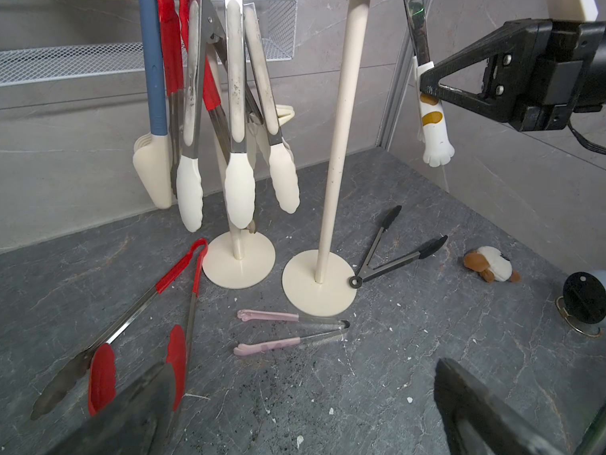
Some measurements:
How wide is the small brown-and-white plush from the gripper's point of view in m? 0.058 m
What distance is the small brown-and-white plush from the camera at in m? 0.525 m
